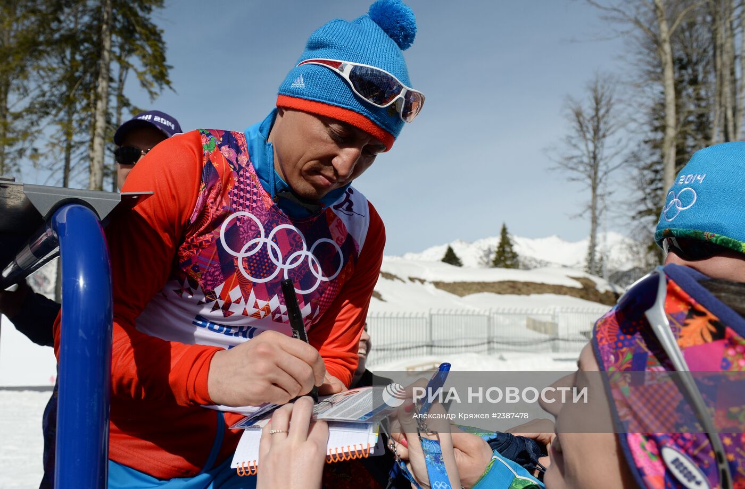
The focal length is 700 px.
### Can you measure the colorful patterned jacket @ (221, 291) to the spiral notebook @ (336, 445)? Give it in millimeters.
274 millimeters

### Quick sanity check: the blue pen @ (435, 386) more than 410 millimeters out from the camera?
yep

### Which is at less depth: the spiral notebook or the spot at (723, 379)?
the spot at (723, 379)

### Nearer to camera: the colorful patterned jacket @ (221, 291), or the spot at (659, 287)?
the spot at (659, 287)

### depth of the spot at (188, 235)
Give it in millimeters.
868 millimeters

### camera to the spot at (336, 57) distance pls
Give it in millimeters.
927 millimeters

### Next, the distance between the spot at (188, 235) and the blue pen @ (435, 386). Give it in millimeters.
355 millimeters

